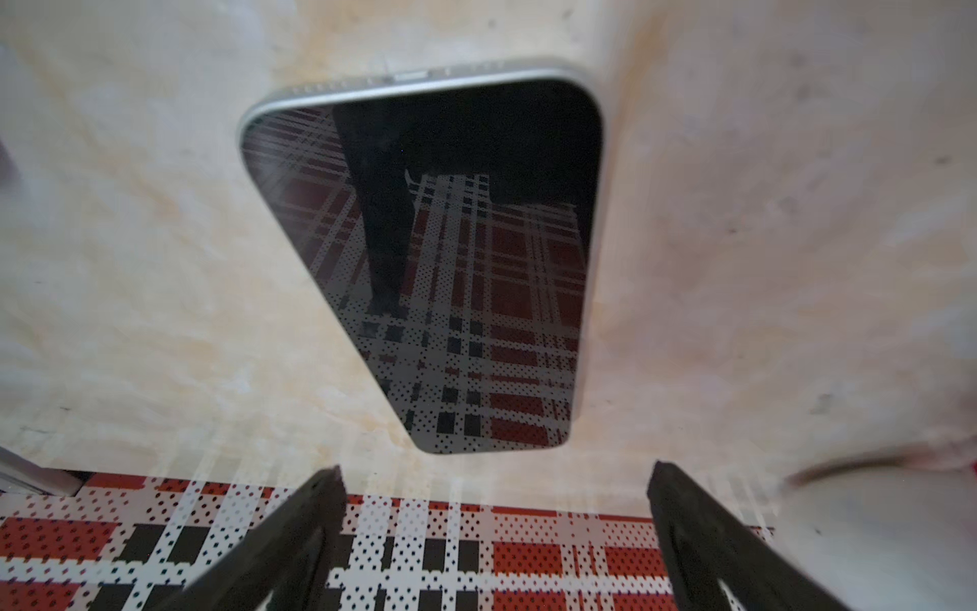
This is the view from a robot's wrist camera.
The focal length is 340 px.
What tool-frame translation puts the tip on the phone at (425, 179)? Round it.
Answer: left by 0.02 m, up by 0.08 m, forward by 0.02 m
